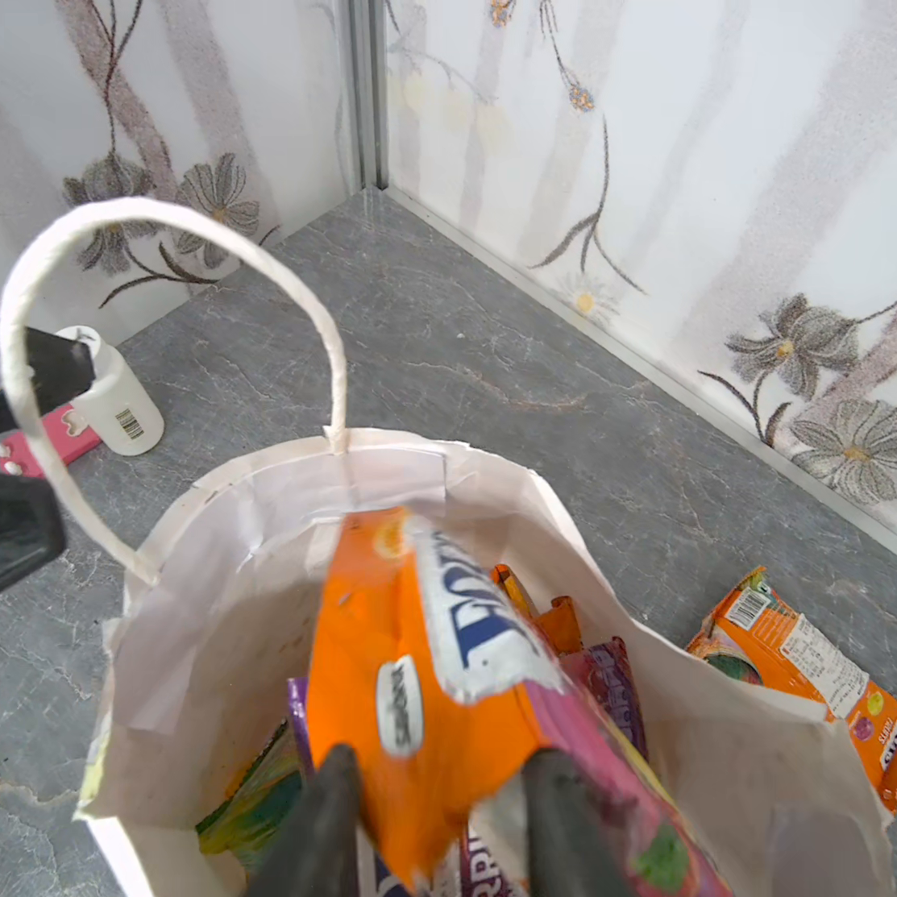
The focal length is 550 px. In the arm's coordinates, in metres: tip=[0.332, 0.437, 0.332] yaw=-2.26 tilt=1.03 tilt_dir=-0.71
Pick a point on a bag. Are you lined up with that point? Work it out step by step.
Bag: pixel (757, 767)
Where the gripper would land, going straight down: (431, 776)
Gap right in the image ≈ 0.110 m
Gap up in the image ≈ 0.009 m
Image right, in the arm's axes = (cos(yaw), sin(yaw)) = (cos(-2.26), sin(-2.26)) = (-0.636, -0.772)
Image up, in the arm's axes = (-sin(yaw), cos(yaw)) = (0.772, -0.636)
Move = gap right × image right + gap up × image up = 0.110 × (-0.636, -0.772) + 0.009 × (0.772, -0.636) = (-0.063, -0.091) m
Goal = tip + move = (0.332, 0.437) + (-0.063, -0.091) = (0.269, 0.346) m
Length of the move = √((-0.063)² + (-0.091)²) = 0.111 m
Lined up (within 0.02 m)? 0.111 ≥ 0.02, so no
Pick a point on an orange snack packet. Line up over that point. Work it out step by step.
Orange snack packet: pixel (757, 639)
Where the gripper would land, going straight down: (431, 776)
Gap right in the image ≈ 0.247 m
Gap up in the image ≈ 0.103 m
Image right, in the arm's axes = (cos(yaw), sin(yaw)) = (cos(-2.26), sin(-2.26)) = (-0.636, -0.772)
Image up, in the arm's axes = (-sin(yaw), cos(yaw)) = (0.772, -0.636)
Move = gap right × image right + gap up × image up = 0.247 × (-0.636, -0.772) + 0.103 × (0.772, -0.636) = (-0.078, -0.256) m
Goal = tip + move = (0.332, 0.437) + (-0.078, -0.256) = (0.254, 0.181) m
Length of the move = √((-0.078)² + (-0.256)²) = 0.268 m
Lined up already (within 0.02 m)? 0.268 ≥ 0.02, so no
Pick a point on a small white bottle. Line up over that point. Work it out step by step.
Small white bottle: pixel (118, 408)
Where the gripper would land, going straight down: (431, 776)
Gap right in the image ≈ -0.237 m
Gap up in the image ≈ 0.258 m
Image right, in the arm's axes = (cos(yaw), sin(yaw)) = (cos(-2.26), sin(-2.26)) = (-0.636, -0.772)
Image up, in the arm's axes = (-sin(yaw), cos(yaw)) = (0.772, -0.636)
Move = gap right × image right + gap up × image up = -0.237 × (-0.636, -0.772) + 0.258 × (0.772, -0.636) = (0.350, 0.019) m
Goal = tip + move = (0.332, 0.437) + (0.350, 0.019) = (0.682, 0.456) m
Length of the move = √(0.350² + 0.019²) = 0.351 m
Lined up already (within 0.02 m)? 0.351 ≥ 0.02, so no
